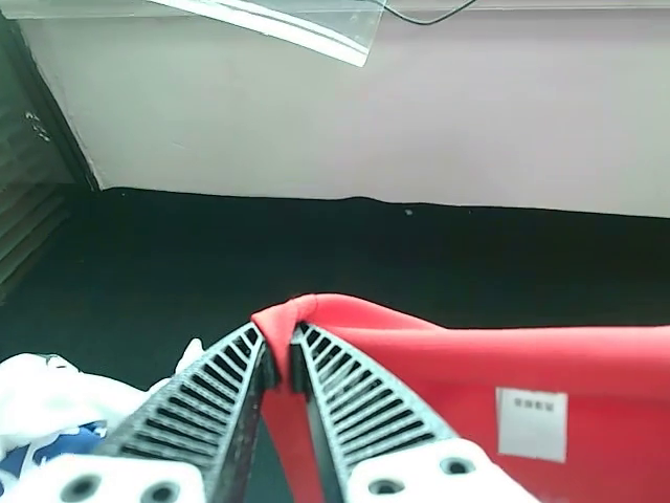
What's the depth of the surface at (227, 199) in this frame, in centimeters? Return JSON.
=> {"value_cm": 70.5}
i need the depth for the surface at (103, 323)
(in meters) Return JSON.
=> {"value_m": 0.544}
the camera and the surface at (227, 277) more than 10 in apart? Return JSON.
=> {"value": true}
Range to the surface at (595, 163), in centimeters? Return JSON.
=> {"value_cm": 56.3}
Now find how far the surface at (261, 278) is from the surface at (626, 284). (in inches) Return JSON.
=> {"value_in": 15.9}
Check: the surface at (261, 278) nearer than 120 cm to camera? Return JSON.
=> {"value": true}
